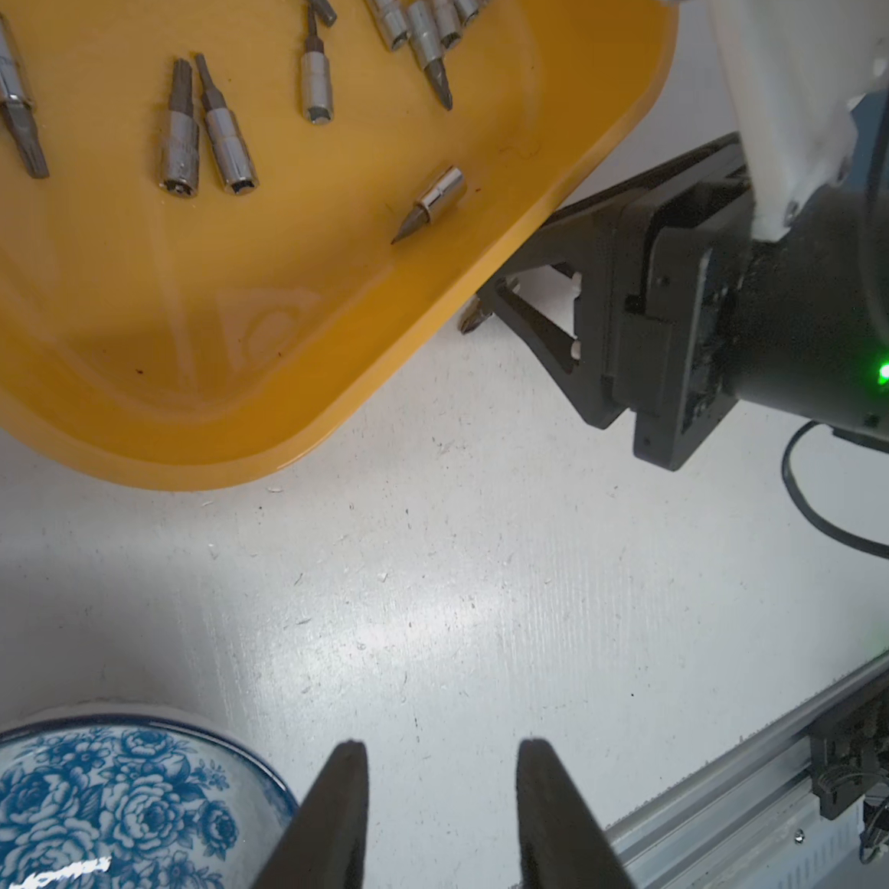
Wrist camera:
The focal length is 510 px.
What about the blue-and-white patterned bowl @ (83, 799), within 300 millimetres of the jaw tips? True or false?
True
